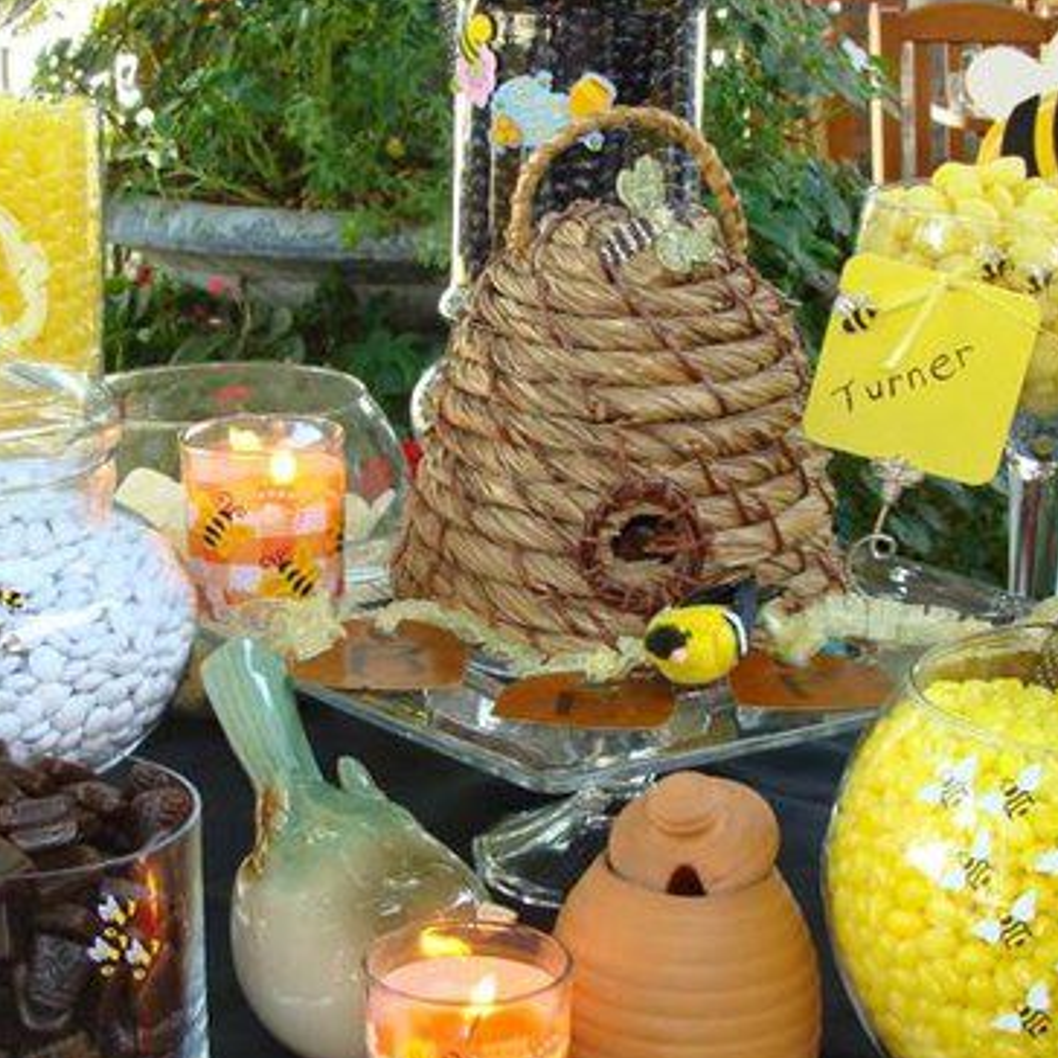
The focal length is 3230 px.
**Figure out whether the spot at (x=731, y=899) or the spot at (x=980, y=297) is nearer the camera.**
The spot at (x=731, y=899).

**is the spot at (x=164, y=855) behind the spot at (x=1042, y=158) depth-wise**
No.

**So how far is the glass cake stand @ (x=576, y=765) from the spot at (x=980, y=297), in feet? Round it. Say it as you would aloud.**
One foot.

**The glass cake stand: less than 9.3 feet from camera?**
Yes.

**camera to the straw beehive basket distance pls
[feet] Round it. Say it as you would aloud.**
Five feet.

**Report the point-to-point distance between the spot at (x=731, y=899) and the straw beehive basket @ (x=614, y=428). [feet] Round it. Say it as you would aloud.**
One foot.

